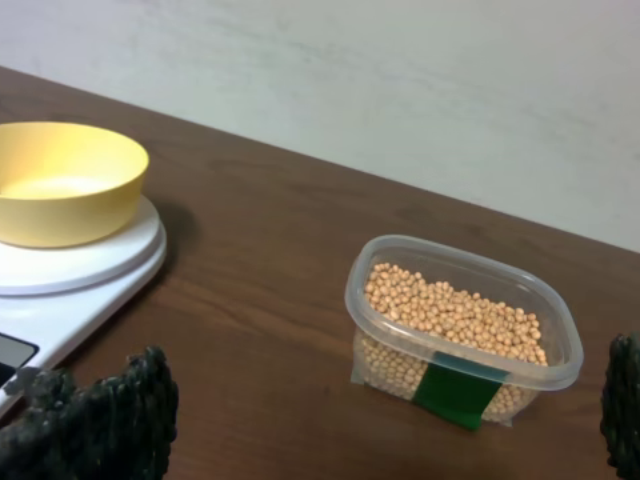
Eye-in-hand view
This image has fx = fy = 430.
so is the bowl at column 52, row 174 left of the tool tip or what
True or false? True.
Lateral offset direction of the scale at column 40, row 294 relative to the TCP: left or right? Left.
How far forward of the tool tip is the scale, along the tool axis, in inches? 6.0 inches.
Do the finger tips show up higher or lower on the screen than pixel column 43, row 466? Higher.
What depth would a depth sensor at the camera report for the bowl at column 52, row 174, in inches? 12.9 inches.
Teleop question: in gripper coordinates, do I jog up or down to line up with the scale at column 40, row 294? Down.
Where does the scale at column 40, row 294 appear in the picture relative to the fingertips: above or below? Above.
